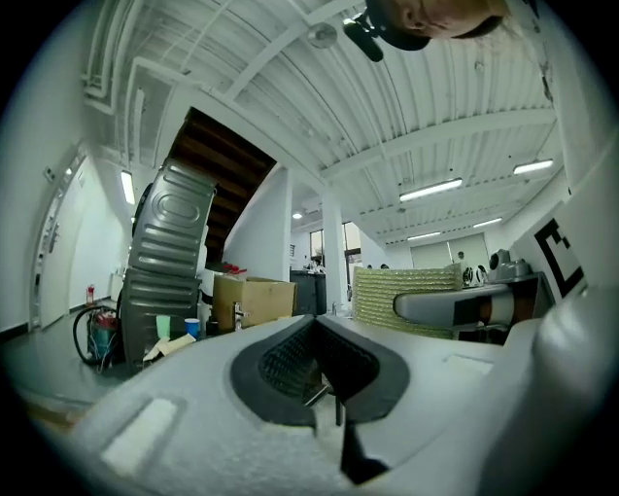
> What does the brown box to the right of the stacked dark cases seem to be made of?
It seems to be made of cardboard.
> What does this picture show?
A fisheye view from a gripper shows a white-walled workspace with stacked dark cases, a box, a staircase, ceiling lights and part of a person's face at the top.
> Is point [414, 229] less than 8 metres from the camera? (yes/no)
yes
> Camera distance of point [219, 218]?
2.05 metres
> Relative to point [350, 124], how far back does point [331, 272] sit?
0.68 metres
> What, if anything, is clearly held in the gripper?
Nothing clearly visible
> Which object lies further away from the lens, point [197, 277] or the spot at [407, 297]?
point [197, 277]
